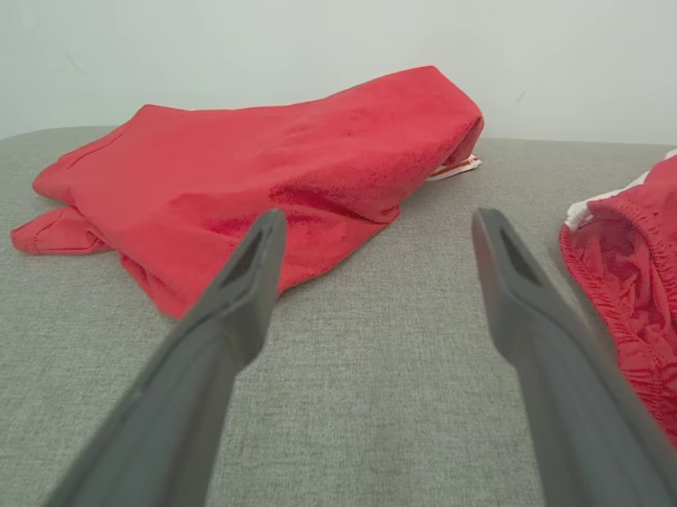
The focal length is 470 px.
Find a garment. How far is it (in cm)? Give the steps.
Position in the image: (191, 148)
Edge pixels: (11, 232), (472, 168)
Size in the image = √((472 - 11)² + (232 - 168)²) = 465 px
Actual size ≈ 33.9 cm
Distance = focal length × actual size / size in the image = 470 × 33.9 / 465 = 34.3 cm
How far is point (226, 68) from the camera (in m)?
0.62
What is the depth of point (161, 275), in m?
0.23
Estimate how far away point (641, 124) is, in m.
0.68
